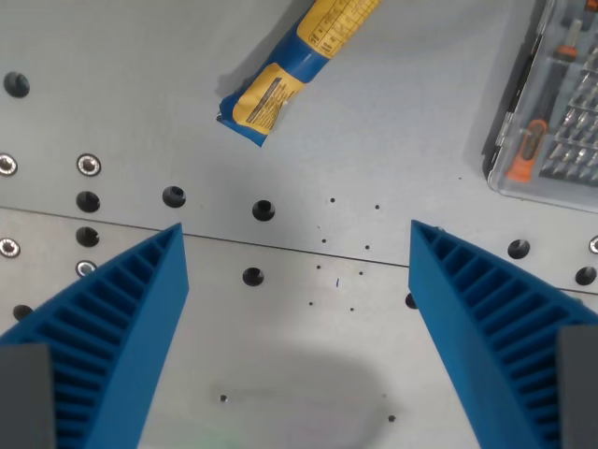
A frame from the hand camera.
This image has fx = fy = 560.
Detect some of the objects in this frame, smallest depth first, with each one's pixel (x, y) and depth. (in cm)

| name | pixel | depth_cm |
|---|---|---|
| blue and yellow tube | [251, 111] | 38.3 |
| metal screwdriver bit | [570, 118] | 40.6 |
| metal screwdriver bit | [583, 119] | 40.7 |
| screwdriver bit set case | [547, 146] | 41.4 |
| metal screwdriver bit | [560, 150] | 41.6 |
| metal screwdriver bit | [571, 153] | 41.8 |
| orange and black screwdriver | [520, 170] | 42.0 |
| metal screwdriver bit | [548, 168] | 42.1 |
| metal screwdriver bit | [559, 171] | 42.3 |
| metal screwdriver bit | [571, 173] | 42.5 |
| metal screwdriver bit | [584, 175] | 42.6 |

